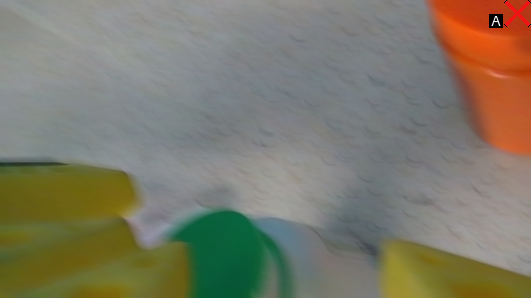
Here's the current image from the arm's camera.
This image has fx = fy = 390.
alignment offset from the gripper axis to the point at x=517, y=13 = Right by 5.7 cm, up by 5.3 cm
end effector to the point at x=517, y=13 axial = 2.8 cm
